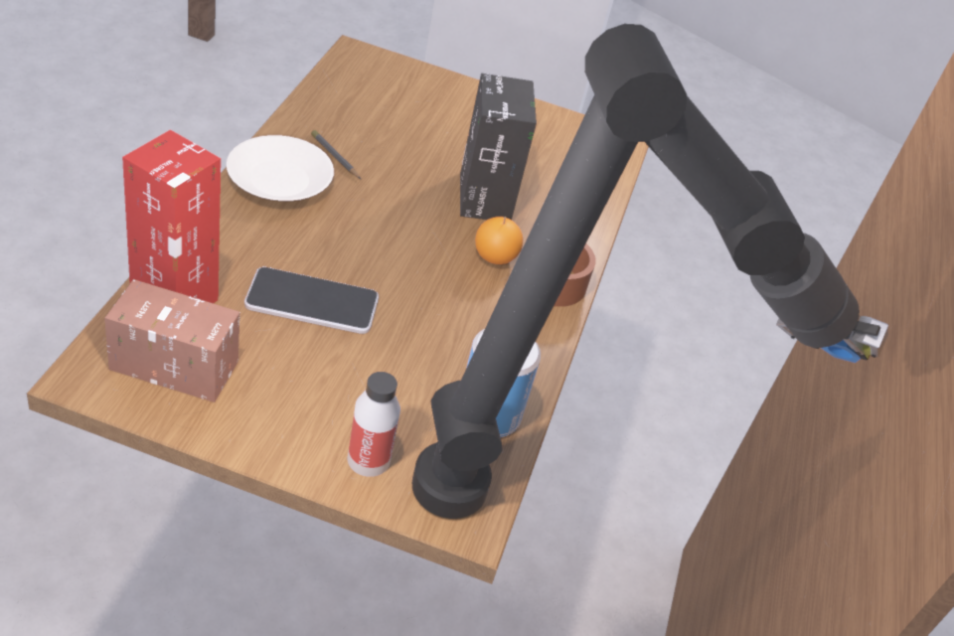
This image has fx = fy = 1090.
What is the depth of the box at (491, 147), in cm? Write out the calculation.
Real span: about 8.6 cm
Edge pixels: (466, 142), (527, 155)
Apparent span = sqrt((527 - 466)^2 + (155 - 142)^2) = 62 px
Depth = focal length * real span / apparent span = 1090 * 8.6 / 62 = 151.2 cm
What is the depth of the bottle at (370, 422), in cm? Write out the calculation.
Real span: about 4.5 cm
Edge pixels: (352, 419), (396, 428)
Apparent span = sqrt((396 - 352)^2 + (428 - 419)^2) = 45 px
Depth = focal length * real span / apparent span = 1090 * 4.5 / 45 = 109.0 cm
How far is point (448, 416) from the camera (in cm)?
105.5
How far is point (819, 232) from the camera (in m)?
3.25
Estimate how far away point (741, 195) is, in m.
0.88
